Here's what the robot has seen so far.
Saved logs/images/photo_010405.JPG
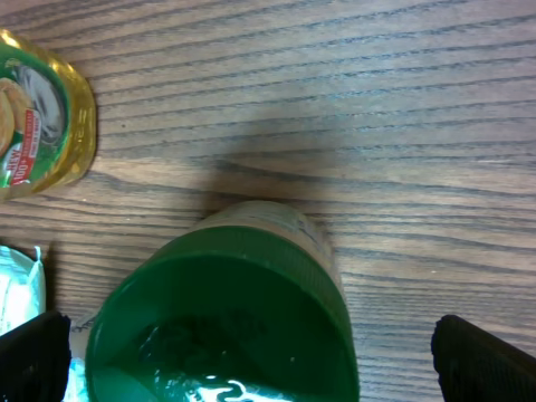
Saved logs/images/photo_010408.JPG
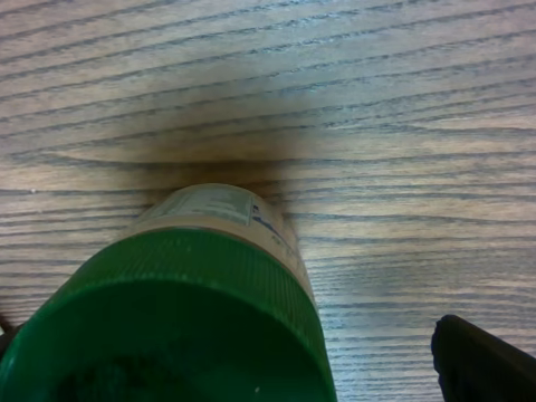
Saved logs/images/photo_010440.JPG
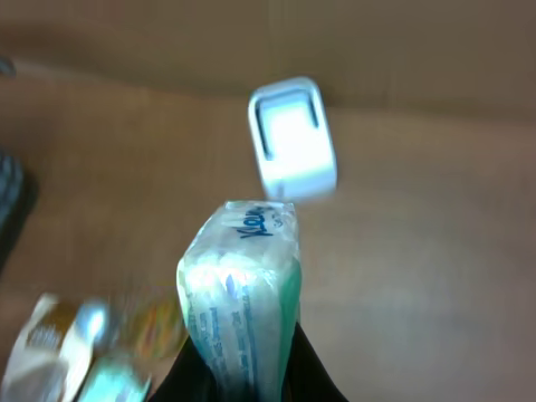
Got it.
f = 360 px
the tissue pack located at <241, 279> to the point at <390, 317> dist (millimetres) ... 385
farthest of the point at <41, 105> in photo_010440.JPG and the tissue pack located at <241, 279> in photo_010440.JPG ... point at <41, 105> in photo_010440.JPG
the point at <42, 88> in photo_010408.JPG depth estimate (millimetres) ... 133
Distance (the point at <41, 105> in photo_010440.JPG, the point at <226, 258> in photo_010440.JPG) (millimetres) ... 740
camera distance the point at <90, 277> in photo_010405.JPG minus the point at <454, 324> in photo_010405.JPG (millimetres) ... 88
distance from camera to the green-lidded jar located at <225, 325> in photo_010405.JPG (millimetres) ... 81
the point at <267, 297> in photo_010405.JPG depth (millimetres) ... 79
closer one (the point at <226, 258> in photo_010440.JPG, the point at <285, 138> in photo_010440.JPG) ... point at <226, 258> in photo_010440.JPG
